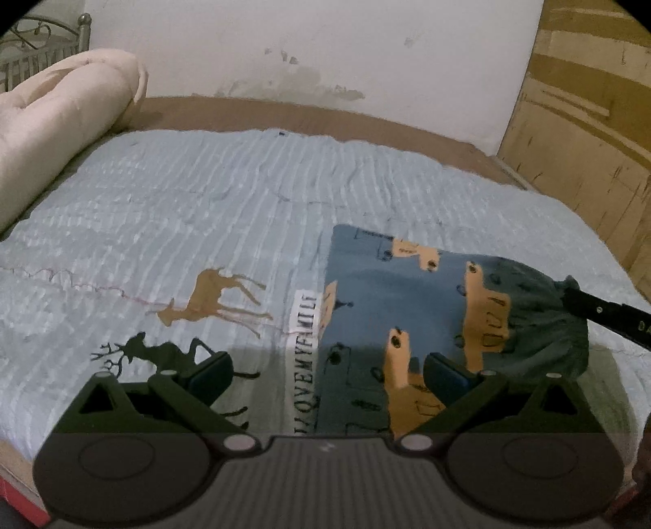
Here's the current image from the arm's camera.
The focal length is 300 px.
<question>nearer the camera? point (287, 29) or point (335, 370)
Format: JSON</question>
<answer>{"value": "point (335, 370)"}</answer>
<question>nearer the camera? point (407, 121) or the light blue bedspread at (204, 195)
Format: JSON</question>
<answer>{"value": "light blue bedspread at (204, 195)"}</answer>
<question>nearer the camera? point (173, 290) or the white wall at (305, 49)
Format: JSON</question>
<answer>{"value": "point (173, 290)"}</answer>
<question>nearer the camera? point (547, 131) or the text label at (303, 338)
Format: JSON</question>
<answer>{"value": "text label at (303, 338)"}</answer>
<question>what is distance of point (516, 54) to the camera
Measure in centimeters. Format: JSON</question>
<answer>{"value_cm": 91.4}</answer>
<question>How far are point (407, 121) and the light blue bedspread at (204, 195) from each other, in centimeters? Format: JSON</question>
<answer>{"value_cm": 121.2}</answer>
<question>What depth would a depth sensor at the camera report for point (387, 116), in centimeters? Format: JSON</question>
<answer>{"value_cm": 122.4}</answer>
<question>Let me check the distance from the text label at (303, 338) to the white wall at (305, 49). Measure in centimeters. Format: JSON</question>
<answer>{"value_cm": 133.2}</answer>
